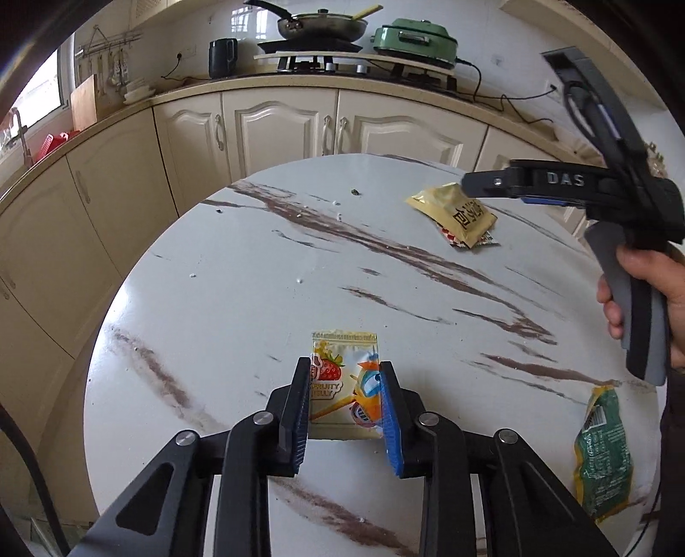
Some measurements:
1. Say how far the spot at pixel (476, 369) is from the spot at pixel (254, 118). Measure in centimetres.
86.4
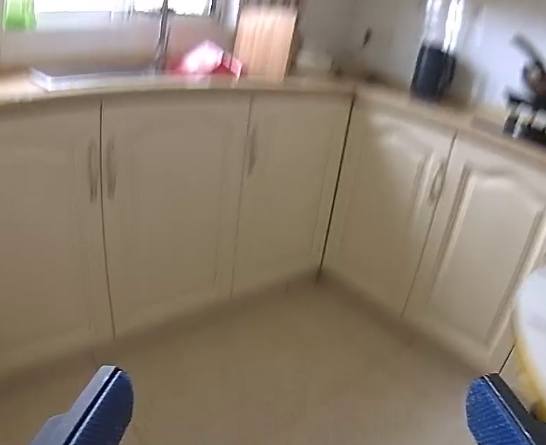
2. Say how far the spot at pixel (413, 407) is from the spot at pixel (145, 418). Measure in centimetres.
78.1
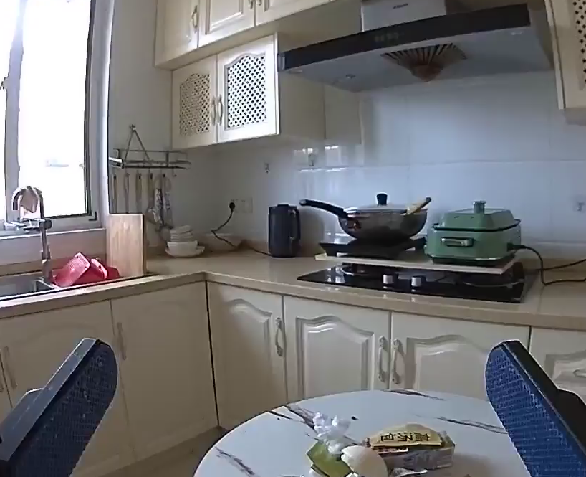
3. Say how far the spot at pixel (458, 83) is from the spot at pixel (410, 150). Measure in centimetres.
33.5
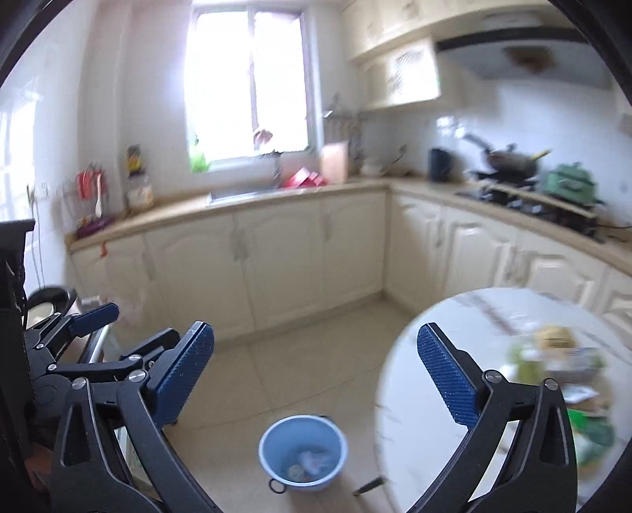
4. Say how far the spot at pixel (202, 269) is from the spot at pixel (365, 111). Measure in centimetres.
162.3
